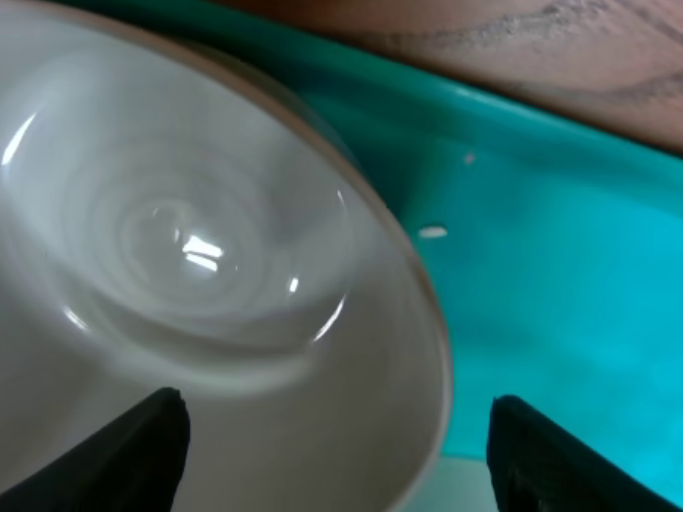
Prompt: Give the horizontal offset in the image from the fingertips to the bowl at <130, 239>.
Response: That's 0.049 meters to the left.

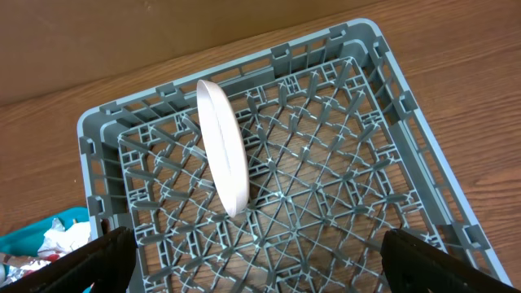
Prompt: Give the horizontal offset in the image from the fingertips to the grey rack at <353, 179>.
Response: That's 0.156 meters to the right.

